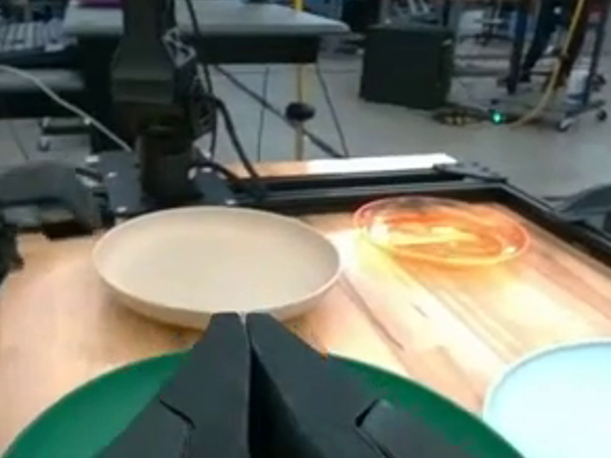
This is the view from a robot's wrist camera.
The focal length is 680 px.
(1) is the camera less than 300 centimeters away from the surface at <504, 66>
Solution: No
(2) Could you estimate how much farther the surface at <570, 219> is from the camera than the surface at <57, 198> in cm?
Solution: 41.0
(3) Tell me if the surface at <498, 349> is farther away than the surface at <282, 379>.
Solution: Yes
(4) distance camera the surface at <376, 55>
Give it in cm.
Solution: 497.9
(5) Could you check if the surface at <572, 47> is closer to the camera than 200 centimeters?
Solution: No
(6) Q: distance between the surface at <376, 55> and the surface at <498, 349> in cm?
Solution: 467.6
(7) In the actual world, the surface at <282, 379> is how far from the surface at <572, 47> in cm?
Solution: 495.1
